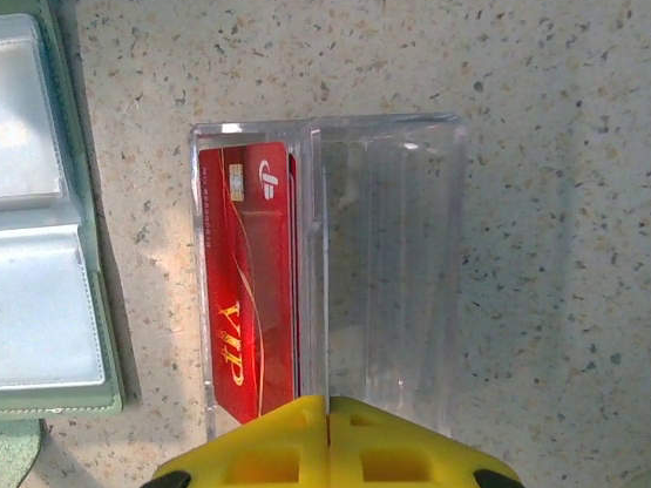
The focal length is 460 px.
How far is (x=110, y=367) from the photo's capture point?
0.574ft

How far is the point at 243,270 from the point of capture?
0.443ft

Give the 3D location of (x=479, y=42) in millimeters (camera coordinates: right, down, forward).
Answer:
(51, -66, 152)

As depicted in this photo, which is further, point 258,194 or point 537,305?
point 537,305

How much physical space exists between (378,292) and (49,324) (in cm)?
12.4

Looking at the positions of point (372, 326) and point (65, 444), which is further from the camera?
point (65, 444)

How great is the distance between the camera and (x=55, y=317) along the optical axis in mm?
171

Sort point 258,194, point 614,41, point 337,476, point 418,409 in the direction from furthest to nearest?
1. point 418,409
2. point 614,41
3. point 258,194
4. point 337,476

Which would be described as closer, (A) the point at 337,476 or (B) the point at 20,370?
(A) the point at 337,476

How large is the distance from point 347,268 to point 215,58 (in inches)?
3.40

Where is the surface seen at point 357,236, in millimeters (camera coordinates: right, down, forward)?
(11, -3, 162)

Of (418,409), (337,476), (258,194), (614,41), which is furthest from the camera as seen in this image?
(418,409)

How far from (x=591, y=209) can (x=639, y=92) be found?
0.040m

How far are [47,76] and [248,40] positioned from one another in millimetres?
70

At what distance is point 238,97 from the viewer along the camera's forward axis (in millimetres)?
160

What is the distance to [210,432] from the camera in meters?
0.181

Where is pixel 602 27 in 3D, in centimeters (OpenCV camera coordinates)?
(8.9, -7.0, 14.8)

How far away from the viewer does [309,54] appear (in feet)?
0.512

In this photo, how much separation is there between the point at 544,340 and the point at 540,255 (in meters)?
0.032

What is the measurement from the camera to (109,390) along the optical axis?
0.176 m

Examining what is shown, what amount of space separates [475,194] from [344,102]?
0.182 ft

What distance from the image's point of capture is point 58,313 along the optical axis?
6.73 inches

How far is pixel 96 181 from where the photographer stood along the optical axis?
0.169 meters
